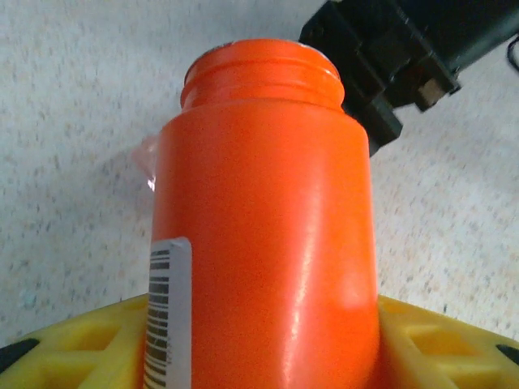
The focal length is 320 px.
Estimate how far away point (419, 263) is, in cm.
21.8
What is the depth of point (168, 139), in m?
0.068
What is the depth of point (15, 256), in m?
0.168
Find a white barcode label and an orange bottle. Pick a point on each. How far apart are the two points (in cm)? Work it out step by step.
White barcode label: at (168, 334), depth: about 5.9 cm
Orange bottle: at (263, 279), depth: about 5.6 cm
Gap in the image plane: about 2.1 cm
Depth gap = 5.9 - 5.6 = 0.3 cm
Distance = sqrt(gap in the image plane^2 + depth gap^2) = sqrt(2.1^2 + 0.3^2) = 2.1 cm
